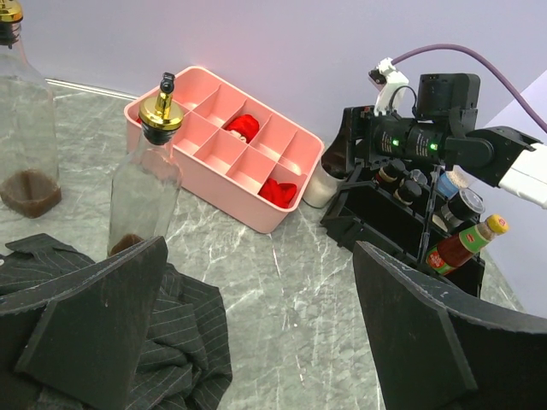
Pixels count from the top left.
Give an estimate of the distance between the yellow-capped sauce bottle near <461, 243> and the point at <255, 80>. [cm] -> 49.7
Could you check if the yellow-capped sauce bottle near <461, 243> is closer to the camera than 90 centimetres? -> yes
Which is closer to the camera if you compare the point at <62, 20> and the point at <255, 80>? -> point at <62, 20>
